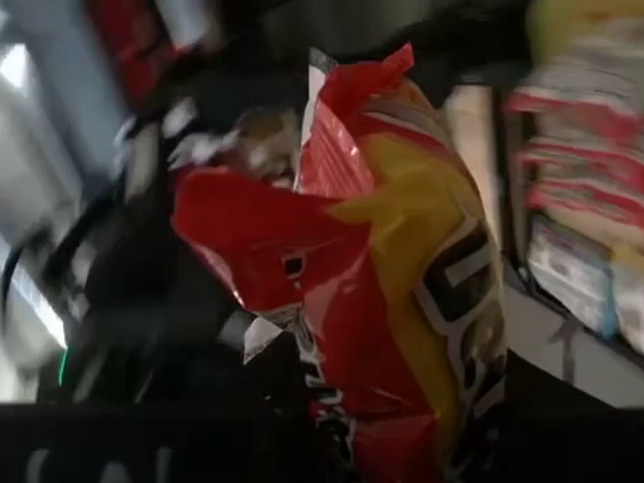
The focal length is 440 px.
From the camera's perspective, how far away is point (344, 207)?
68 mm

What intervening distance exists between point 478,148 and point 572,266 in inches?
8.85

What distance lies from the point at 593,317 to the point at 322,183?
0.554m

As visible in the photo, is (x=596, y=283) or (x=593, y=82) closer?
(x=593, y=82)

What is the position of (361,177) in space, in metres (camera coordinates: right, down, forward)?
(0.007, -0.011, 0.075)

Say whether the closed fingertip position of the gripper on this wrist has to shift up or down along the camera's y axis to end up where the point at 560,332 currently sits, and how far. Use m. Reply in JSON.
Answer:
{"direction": "down", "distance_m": 0.111}

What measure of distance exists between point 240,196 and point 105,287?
167 millimetres

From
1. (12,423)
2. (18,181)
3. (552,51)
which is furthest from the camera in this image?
(18,181)

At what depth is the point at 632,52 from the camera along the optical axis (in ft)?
1.075

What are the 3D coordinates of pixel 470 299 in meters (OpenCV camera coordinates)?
(0.024, 0.009, 0.069)

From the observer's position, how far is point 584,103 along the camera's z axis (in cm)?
33.8

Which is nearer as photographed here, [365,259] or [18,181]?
[365,259]

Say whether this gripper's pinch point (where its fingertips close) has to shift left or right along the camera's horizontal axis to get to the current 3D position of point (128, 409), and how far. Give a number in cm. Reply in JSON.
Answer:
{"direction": "left", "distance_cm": 3.0}

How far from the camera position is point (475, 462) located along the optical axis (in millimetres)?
68

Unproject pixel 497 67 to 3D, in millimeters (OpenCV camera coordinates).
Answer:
(198, -196, 482)

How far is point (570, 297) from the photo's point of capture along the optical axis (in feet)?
1.766

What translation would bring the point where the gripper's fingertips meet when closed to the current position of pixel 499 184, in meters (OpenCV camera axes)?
(0.245, -0.103, 0.516)

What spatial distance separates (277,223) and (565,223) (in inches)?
22.74

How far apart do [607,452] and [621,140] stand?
0.355 meters

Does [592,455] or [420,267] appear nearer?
[592,455]

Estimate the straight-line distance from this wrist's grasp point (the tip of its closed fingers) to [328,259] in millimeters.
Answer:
48

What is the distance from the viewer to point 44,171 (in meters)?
3.495

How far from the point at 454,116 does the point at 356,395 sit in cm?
67.2

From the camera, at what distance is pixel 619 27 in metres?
0.346

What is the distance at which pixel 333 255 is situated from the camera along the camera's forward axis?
6.6 centimetres

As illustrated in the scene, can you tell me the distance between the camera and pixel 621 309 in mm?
462

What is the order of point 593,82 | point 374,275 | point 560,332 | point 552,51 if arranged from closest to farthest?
point 374,275, point 593,82, point 552,51, point 560,332
